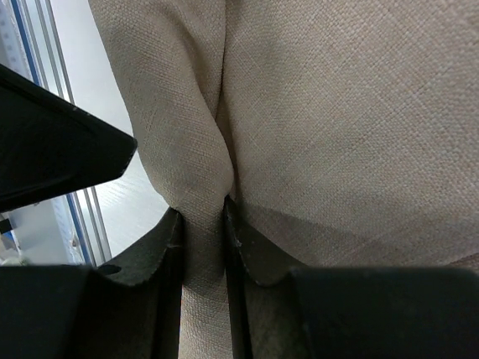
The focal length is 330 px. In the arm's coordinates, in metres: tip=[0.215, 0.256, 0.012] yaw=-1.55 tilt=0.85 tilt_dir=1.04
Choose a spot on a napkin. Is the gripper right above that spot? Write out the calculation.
Napkin: pixel (202, 235)
Spot straight below the gripper: (215, 199)
Error right in the image ≈ 0.015 m (measured parallel to the ground, though from here the point appears left of the landing spot)
Error up in the image ≈ 0.003 m
Image right, in the arm's axes = (cos(yaw), sin(yaw)) = (cos(-1.55), sin(-1.55)) = (0.021, -1.000)
Image up, in the arm's axes = (-sin(yaw), cos(yaw)) = (1.000, 0.021)
Move = error right * image right + error up * image up = 0.015 * (0.021, -1.000) + 0.003 * (1.000, 0.021) = (0.003, -0.015) m
New position = tip + move = (0.215, 0.256) + (0.003, -0.015) = (0.218, 0.241) m
Distance to move = sqrt(0.003^2 + (-0.015)^2) = 0.015 m
Lined up (within 0.02 m)? 0.015 < 0.02, so yes
